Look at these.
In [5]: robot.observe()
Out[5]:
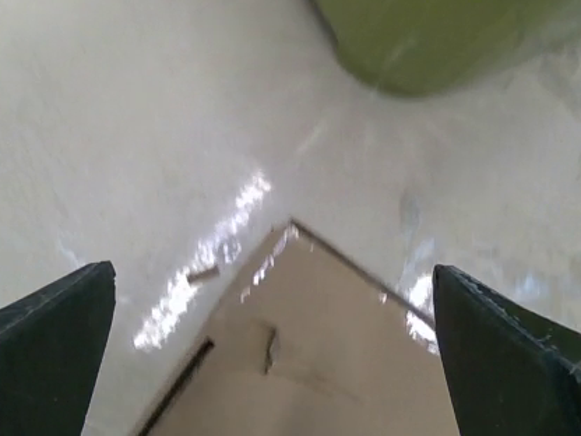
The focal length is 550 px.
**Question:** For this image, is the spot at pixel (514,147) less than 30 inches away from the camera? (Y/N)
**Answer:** Y

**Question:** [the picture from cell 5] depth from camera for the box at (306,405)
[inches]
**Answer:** 8.9

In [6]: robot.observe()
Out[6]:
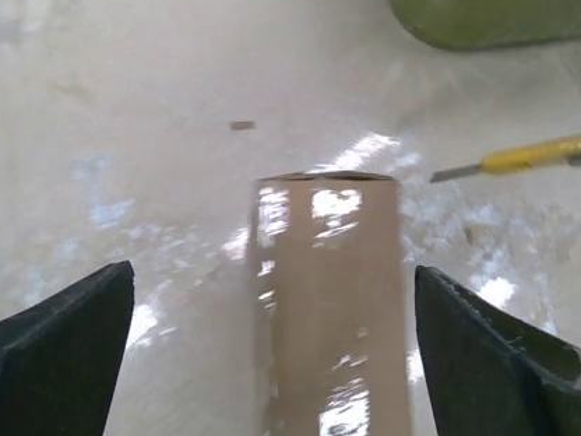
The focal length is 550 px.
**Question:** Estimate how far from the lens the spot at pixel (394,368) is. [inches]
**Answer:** 8.6

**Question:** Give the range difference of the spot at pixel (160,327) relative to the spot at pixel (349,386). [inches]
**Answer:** 6.9

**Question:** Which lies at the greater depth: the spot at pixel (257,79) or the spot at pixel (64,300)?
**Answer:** spot at pixel (257,79)

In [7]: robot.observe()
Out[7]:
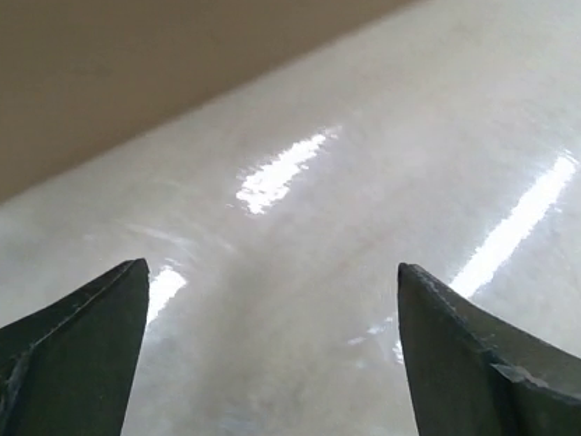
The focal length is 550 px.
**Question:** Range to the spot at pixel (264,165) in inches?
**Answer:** 9.9

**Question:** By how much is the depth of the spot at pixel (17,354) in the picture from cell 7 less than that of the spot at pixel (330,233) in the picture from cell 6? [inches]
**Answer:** 5.4

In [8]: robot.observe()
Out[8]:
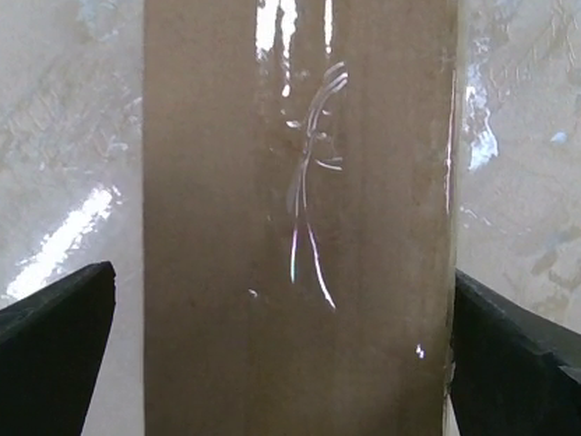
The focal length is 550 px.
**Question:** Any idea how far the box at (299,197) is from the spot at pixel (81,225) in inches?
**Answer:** 8.0

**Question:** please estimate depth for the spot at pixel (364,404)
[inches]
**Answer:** 4.4

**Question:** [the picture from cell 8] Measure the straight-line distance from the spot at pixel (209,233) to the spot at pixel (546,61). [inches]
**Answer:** 10.7

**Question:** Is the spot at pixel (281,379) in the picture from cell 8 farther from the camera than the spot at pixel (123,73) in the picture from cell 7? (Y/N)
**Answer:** N

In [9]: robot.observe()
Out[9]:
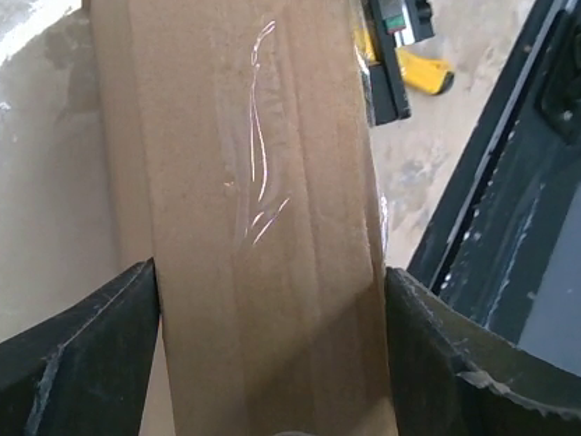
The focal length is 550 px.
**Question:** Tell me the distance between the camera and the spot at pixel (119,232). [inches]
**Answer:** 11.7

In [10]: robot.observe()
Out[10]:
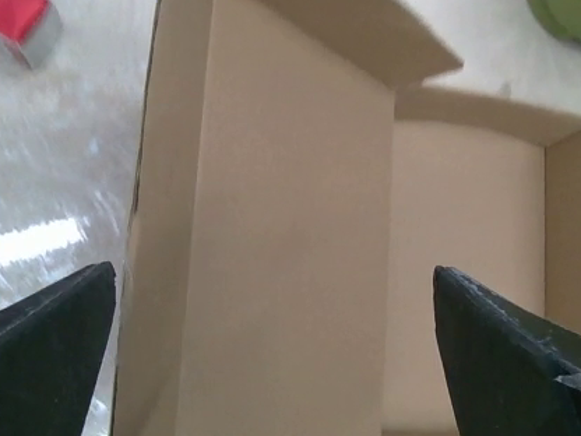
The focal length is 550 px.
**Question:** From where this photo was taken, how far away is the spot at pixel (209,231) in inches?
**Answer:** 9.4

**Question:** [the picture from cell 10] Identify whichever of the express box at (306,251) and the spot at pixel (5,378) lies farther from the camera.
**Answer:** express box at (306,251)

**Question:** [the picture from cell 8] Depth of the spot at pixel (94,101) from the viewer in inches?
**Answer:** 10.7

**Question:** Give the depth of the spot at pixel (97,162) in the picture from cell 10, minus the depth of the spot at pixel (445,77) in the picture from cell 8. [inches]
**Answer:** 11.0

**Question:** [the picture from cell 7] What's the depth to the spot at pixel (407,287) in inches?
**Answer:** 5.5

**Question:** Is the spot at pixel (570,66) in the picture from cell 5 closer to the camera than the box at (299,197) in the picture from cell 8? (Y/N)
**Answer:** N

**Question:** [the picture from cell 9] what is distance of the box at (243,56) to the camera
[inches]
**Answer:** 5.5

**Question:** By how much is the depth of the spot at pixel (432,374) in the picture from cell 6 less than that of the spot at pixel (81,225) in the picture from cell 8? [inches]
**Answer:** 6.0

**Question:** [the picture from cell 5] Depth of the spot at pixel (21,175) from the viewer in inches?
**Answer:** 11.1

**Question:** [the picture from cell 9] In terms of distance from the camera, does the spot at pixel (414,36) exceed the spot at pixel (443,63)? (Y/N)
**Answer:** N

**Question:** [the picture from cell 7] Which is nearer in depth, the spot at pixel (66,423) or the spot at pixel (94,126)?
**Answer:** spot at pixel (66,423)

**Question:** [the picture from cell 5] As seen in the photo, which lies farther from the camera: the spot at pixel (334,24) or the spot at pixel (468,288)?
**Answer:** spot at pixel (334,24)

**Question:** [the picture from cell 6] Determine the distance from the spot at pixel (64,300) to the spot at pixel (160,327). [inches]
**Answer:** 11.4

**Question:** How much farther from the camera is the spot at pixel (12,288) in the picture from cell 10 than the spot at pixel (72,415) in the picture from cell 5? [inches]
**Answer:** 9.4

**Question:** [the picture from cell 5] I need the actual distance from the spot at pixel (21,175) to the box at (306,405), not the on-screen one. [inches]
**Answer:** 7.3

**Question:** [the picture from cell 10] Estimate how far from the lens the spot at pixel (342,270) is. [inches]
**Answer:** 12.6

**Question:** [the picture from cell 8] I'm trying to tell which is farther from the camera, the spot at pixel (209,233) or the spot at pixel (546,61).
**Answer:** spot at pixel (546,61)

